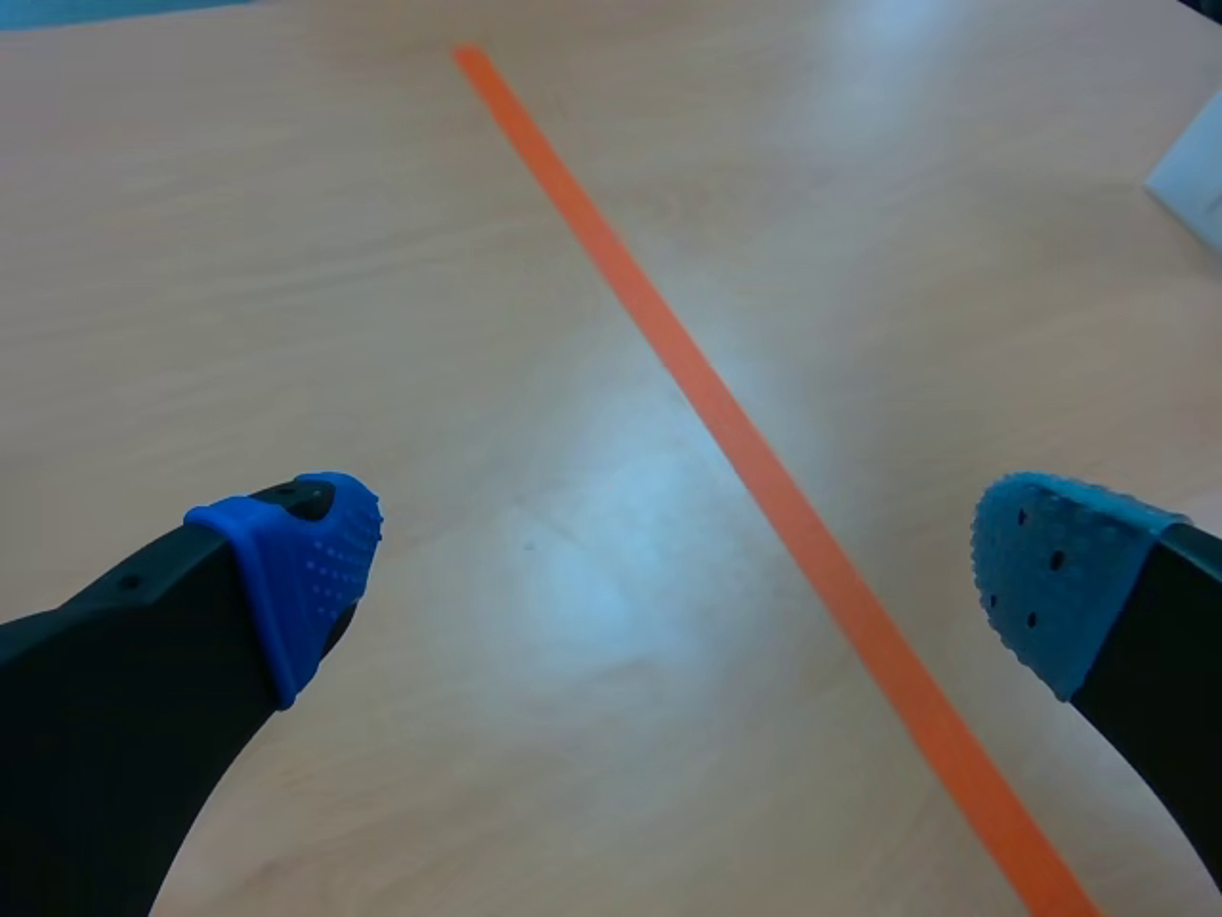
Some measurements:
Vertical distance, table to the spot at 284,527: 17.0 cm
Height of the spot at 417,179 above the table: 0.0 cm
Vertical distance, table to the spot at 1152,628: 18.1 cm
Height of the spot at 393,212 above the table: 0.0 cm
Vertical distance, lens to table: 25.2 cm
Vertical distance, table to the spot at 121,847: 17.1 cm
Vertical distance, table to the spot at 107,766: 17.7 cm
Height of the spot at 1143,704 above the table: 17.4 cm
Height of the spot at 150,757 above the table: 17.2 cm
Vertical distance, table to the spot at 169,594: 17.9 cm
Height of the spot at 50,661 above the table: 18.8 cm
